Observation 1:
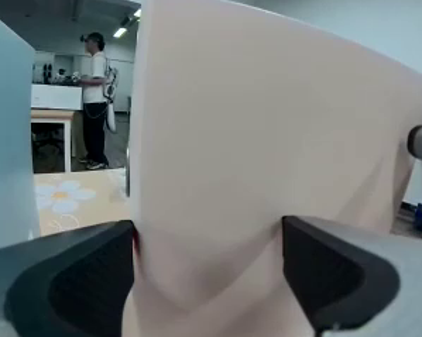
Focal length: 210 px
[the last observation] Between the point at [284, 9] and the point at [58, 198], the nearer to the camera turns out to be the point at [58, 198].
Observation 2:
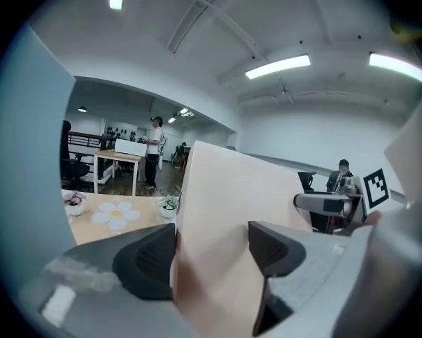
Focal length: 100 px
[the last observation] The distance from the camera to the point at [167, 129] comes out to 18 feet.
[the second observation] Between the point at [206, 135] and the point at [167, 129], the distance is 8 feet.
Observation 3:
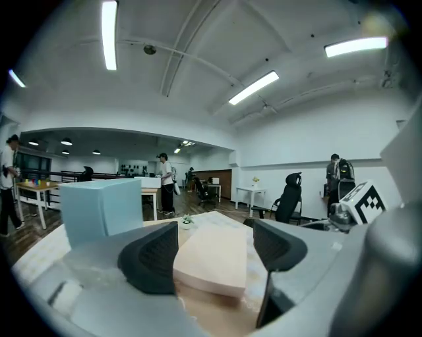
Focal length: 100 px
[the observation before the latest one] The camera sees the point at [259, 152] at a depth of 9 feet.
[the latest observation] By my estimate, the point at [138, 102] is 6 feet from the camera.
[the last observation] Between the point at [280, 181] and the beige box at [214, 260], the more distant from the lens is the point at [280, 181].
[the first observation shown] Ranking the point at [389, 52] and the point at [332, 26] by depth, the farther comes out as the point at [332, 26].
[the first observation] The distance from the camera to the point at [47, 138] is 9 feet.
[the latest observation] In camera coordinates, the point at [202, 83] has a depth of 7 feet.
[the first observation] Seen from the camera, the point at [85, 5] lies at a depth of 13 feet.
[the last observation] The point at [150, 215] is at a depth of 7 feet.
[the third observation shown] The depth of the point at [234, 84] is 6 feet.
